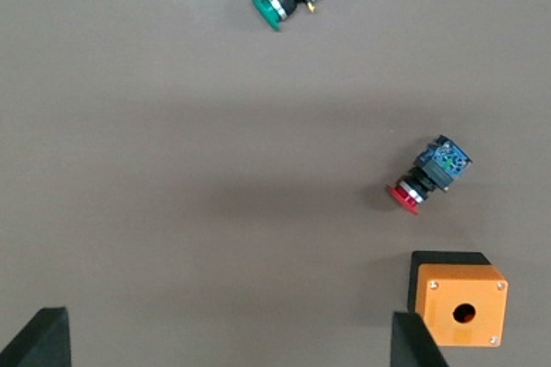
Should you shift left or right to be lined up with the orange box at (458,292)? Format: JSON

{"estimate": "right"}

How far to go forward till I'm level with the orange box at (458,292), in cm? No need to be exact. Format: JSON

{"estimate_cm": 34}

